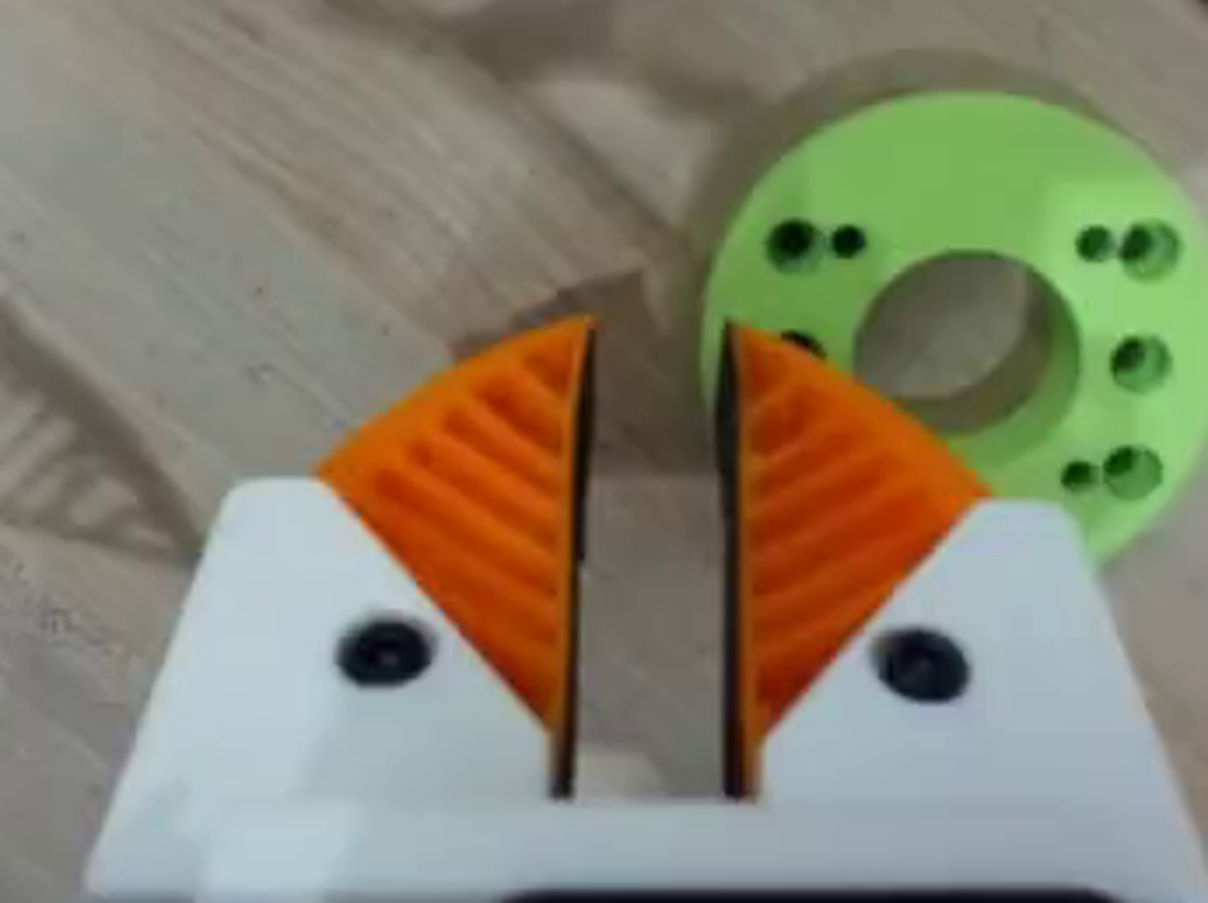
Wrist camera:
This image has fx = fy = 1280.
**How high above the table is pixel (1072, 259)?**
2.1 cm

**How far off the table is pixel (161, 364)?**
0.0 cm

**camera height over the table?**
23.8 cm

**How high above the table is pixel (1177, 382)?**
2.1 cm

